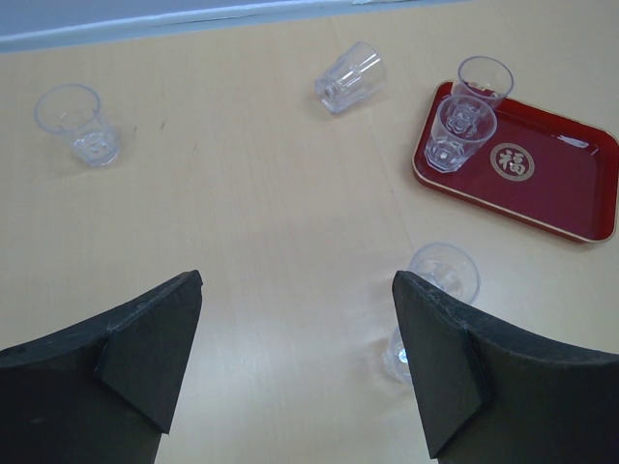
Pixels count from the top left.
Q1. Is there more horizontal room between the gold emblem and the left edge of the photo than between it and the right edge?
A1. yes

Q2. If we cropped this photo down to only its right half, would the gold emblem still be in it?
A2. yes

